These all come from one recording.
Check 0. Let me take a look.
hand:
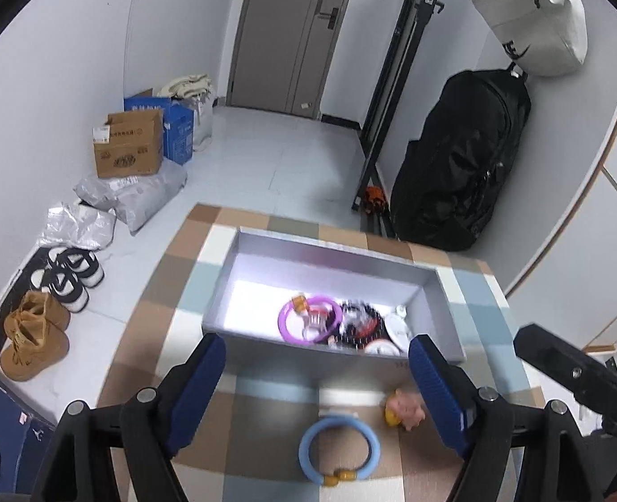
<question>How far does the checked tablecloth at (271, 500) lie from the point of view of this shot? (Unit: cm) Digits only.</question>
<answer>12.0</answer>
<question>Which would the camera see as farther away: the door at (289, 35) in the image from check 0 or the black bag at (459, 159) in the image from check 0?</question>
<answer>door</answer>
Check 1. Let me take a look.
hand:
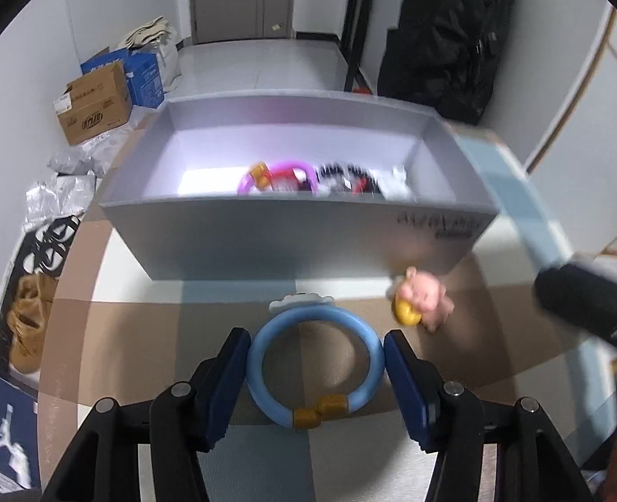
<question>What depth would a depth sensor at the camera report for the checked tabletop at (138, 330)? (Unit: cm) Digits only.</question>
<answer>12.3</answer>
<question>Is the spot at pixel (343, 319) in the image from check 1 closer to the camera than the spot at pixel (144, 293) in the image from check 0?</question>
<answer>Yes</answer>
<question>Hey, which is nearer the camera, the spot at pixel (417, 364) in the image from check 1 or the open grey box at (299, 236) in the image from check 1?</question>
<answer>spot at pixel (417, 364) in the image from check 1</answer>
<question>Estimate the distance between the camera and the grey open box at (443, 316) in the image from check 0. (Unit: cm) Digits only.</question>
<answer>20.4</answer>
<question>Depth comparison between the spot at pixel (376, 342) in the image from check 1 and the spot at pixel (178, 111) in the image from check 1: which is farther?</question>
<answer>spot at pixel (178, 111) in the image from check 1</answer>
